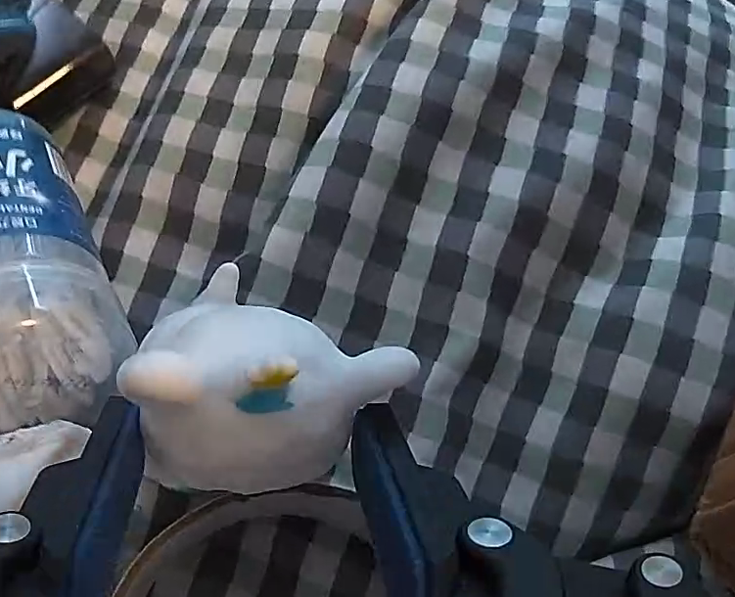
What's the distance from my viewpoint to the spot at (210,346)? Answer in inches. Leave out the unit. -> 4.2
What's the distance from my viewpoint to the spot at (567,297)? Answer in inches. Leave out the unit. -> 6.6
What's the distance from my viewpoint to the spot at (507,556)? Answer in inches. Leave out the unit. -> 3.1
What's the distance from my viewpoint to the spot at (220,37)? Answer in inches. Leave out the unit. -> 7.8
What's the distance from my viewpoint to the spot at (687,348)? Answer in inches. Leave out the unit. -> 5.8
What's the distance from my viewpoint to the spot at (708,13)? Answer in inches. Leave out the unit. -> 7.7
